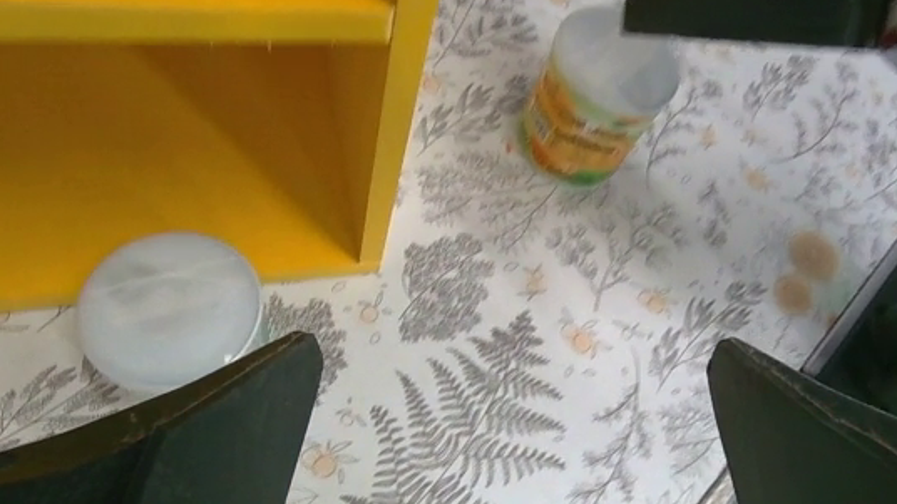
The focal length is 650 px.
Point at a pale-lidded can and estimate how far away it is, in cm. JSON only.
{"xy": [606, 82], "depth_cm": 35.1}
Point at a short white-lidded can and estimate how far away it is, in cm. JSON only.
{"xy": [171, 305], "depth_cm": 25.8}
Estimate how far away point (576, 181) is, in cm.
41.6
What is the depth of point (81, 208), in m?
0.32
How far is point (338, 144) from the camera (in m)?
0.37
